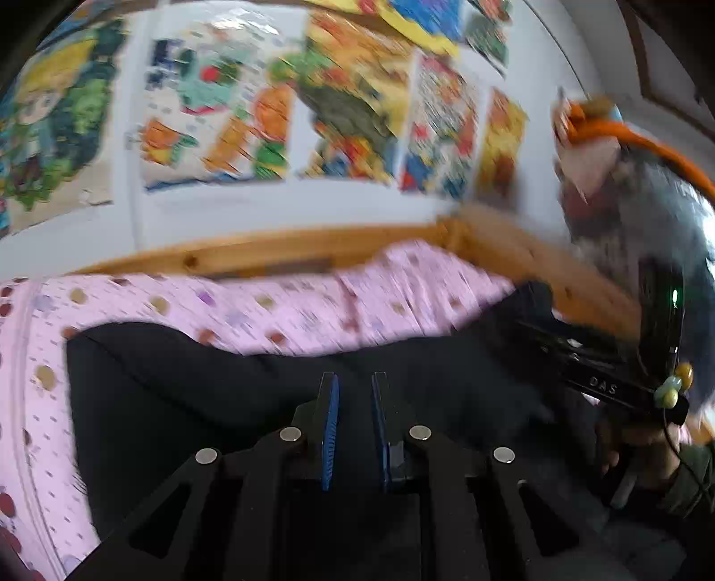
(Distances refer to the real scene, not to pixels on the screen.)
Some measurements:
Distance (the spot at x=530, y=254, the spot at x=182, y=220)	29 in
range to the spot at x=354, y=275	16 in
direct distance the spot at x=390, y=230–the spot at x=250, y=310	15 in
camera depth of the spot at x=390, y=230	23 in
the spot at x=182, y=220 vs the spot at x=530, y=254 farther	the spot at x=530, y=254
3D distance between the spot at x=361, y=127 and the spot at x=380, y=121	2 in
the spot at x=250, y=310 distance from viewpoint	11 in
